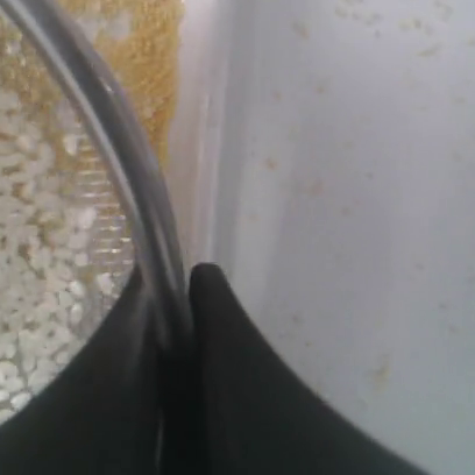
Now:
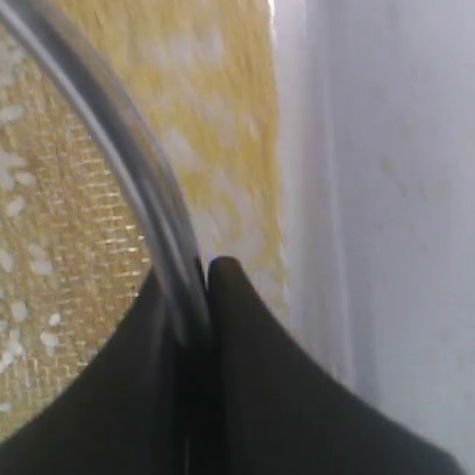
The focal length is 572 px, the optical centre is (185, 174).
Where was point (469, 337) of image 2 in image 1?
[320, 329]
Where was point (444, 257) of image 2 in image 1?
[301, 254]
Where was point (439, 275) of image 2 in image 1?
[296, 270]
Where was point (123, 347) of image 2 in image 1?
on the gripper
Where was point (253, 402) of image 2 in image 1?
on the gripper
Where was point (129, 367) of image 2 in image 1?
on the gripper
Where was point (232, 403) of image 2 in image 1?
on the gripper
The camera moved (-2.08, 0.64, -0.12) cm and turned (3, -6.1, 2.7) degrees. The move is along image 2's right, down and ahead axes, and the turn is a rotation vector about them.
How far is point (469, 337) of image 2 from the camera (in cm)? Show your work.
In image 1: (320, 329)
Lens distortion: small
Corrected for the turn = (320, 329) rotated by (-3, 6.1, -2.7) degrees = (397, 359)
Disparity in x = 397 - 469 = -72 px
Pixels from centre = 397 - 185 = 212 px
Depth = (focal length × move right - pixels from centre × move ahead) / disparity = (572 × (-2.08) - 212 × (-0.12)) / (-72) = (-1189.76 - (-25.44)) / (-72) = -1164.32 / (-72) = 16.2 cm
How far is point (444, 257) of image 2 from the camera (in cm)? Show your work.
In image 1: (301, 254)
Lens distortion: small
Corrected for the turn = (301, 254) rotated by (-3, 6.1, -2.7) degrees = (372, 280)
Disparity in x = 372 - 444 = -72 px
Pixels from centre = 372 - 185 = 187 px
Depth = (focal length × move right - pixels from centre × move ahead) / disparity = (572 × (-2.08) - 187 × (-0.12)) / (-72) = (-1189.76 - (-22.44)) / (-72) = -1167.32 / (-72) = 16.2 cm
